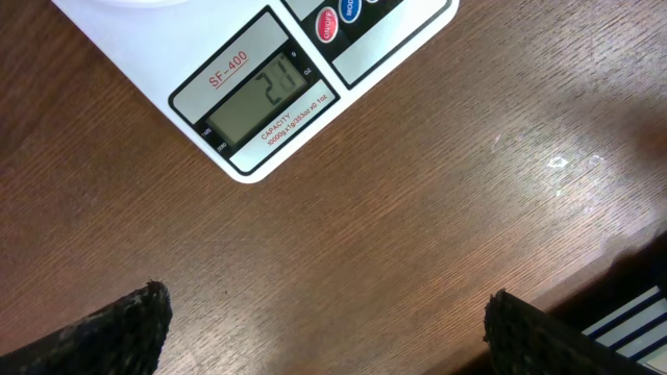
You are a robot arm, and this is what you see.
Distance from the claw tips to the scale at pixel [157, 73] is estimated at 14 centimetres.
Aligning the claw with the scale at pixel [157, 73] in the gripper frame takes 8 centimetres to the left and 5 centimetres up.
